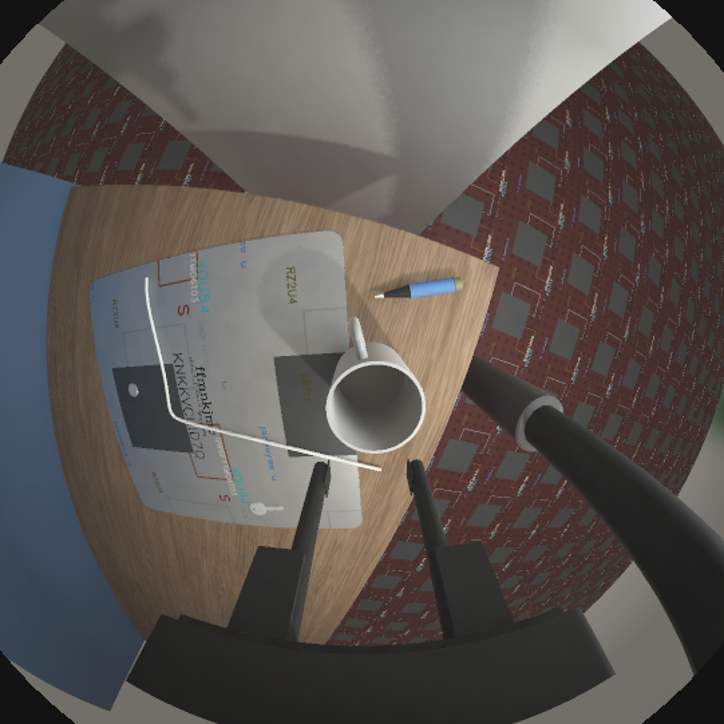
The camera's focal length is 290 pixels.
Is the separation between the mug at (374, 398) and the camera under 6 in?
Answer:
No
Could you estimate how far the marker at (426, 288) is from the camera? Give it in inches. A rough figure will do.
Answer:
About 13 in.
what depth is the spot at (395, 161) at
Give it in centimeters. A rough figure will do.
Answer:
Around 56 cm.
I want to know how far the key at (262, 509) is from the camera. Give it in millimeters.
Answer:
Maybe 398 mm.
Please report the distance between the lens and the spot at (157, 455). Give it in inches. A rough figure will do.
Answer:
15 in.
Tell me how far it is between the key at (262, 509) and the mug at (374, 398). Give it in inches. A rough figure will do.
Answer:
I'd say 10 in.
